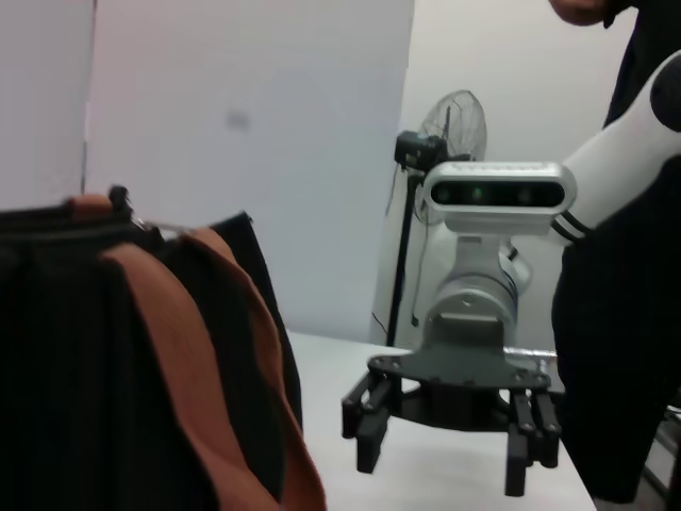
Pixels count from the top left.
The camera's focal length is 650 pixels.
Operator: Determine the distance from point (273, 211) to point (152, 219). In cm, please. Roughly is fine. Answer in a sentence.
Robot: A string stretched from point (273, 211) to point (152, 219) would measure 16 cm.
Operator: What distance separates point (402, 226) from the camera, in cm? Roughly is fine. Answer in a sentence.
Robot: From the lens, point (402, 226) is about 280 cm away.
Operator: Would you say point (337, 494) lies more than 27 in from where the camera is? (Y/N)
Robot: N
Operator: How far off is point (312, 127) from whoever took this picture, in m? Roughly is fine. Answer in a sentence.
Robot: From where the picture was taken, point (312, 127) is about 0.82 m away.
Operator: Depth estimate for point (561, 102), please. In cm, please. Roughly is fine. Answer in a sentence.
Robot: Point (561, 102) sits 255 cm from the camera.
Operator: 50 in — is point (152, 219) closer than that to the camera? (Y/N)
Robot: Y
